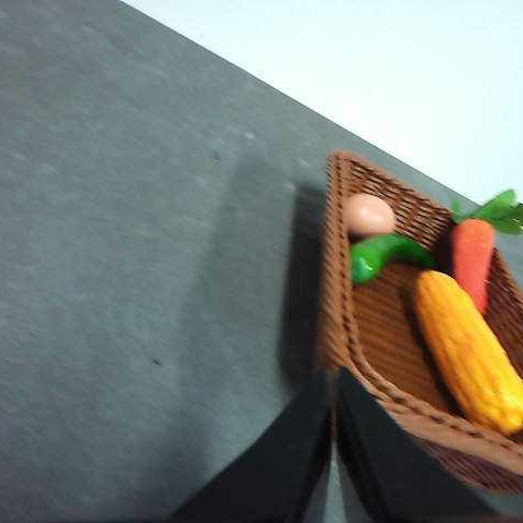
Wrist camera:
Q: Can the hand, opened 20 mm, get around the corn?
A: no
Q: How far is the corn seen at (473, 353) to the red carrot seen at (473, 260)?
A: 126 mm
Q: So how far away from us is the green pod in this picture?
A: 394 mm
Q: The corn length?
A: 133 mm
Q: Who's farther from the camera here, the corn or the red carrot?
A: the red carrot
